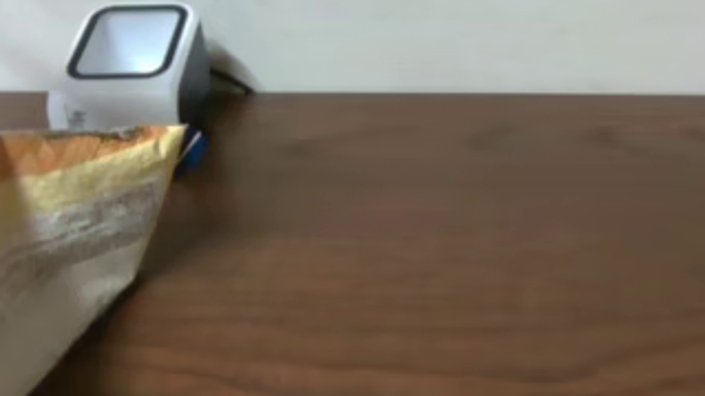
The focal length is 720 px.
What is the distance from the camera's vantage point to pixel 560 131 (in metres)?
0.524

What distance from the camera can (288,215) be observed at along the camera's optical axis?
45.6cm

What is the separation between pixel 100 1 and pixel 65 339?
1.159 ft

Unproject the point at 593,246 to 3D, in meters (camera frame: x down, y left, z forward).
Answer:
(0.028, -0.138, 0.396)

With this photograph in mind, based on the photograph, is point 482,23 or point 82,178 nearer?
point 82,178

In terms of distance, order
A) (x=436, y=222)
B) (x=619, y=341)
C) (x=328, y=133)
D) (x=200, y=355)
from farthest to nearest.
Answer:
(x=328, y=133)
(x=436, y=222)
(x=200, y=355)
(x=619, y=341)

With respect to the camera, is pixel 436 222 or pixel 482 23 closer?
pixel 436 222

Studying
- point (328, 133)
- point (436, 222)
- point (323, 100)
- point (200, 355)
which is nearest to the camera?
point (200, 355)

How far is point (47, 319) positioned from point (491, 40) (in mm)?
387

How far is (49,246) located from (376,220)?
0.595 feet

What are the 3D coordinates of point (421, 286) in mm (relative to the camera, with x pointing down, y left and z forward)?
(47, -38, 382)

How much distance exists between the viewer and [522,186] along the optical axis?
0.462m

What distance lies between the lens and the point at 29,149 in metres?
0.333

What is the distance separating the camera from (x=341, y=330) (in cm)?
35.9

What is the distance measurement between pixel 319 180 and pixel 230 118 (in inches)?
5.24

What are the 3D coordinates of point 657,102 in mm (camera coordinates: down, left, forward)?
(-77, -247, 553)

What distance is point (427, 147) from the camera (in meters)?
0.521

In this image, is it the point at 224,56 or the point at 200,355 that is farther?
the point at 224,56

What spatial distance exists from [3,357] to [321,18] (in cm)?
36.6

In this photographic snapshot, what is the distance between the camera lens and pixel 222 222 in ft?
1.503

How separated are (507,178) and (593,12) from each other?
0.577 feet

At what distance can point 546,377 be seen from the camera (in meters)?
0.316

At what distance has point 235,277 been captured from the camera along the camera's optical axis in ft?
1.332
